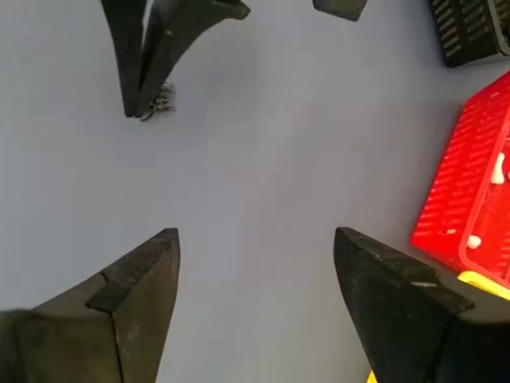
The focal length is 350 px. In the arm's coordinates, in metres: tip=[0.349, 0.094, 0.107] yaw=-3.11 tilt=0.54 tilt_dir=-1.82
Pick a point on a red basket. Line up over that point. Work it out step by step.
Red basket: at (495, 214)
Where the gripper would land: (212, 248)
Gap right in the image ~ 0.217 m
Gap up in the image ~ 0.025 m
Image right, in the arm's axes = (cos(yaw), sin(yaw)) = (cos(-3.11), sin(-3.11)) = (-1.000, -0.032)
Image up, in the arm's axes = (-sin(yaw), cos(yaw)) = (0.032, -1.000)
Move = gap right * image right + gap up * image up = 0.217 * (-1.000, -0.032) + 0.025 * (0.032, -1.000) = (-0.216, -0.032) m
New position = tip + move = (0.349, 0.094) + (-0.216, -0.032) = (0.133, 0.062) m
Distance to move = sqrt((-0.216)**2 + (-0.032)**2) = 0.218 m
Lined up before the move (within 0.02 m)? 0.218 >= 0.02, so no
